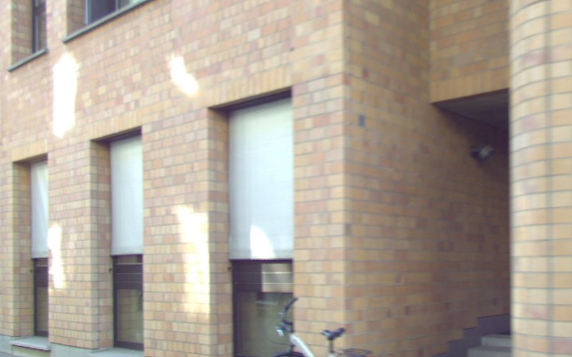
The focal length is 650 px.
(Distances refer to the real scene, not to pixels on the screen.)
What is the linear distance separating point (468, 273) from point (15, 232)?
860 centimetres

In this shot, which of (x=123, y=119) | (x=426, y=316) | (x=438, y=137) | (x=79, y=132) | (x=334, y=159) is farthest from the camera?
(x=79, y=132)

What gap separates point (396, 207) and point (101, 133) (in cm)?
502

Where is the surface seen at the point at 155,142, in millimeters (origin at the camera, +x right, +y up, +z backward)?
(-1722, 444, -9160)

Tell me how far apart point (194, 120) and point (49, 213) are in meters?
4.21

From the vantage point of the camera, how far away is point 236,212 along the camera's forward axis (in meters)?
8.28

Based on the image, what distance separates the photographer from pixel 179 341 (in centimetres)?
845

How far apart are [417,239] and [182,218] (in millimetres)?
3062

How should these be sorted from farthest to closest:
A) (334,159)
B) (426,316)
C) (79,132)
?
(79,132)
(426,316)
(334,159)

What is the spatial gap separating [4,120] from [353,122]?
8.60 metres

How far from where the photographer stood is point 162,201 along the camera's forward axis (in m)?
8.88

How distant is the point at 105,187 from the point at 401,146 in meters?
5.25

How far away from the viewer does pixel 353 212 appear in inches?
264

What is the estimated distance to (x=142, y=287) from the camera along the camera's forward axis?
9.85m

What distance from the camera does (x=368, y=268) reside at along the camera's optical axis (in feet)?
22.2

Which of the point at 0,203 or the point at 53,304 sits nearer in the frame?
the point at 53,304

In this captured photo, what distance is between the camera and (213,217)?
325 inches

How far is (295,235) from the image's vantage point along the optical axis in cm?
748

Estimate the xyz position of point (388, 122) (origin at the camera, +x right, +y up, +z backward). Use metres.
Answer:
(1.15, 0.60, -7.26)

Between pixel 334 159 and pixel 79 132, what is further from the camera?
pixel 79 132

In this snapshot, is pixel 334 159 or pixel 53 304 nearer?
pixel 334 159

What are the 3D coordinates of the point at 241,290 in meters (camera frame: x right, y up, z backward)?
(-0.55, -1.35, -8.13)

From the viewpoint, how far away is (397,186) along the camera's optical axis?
23.9 ft
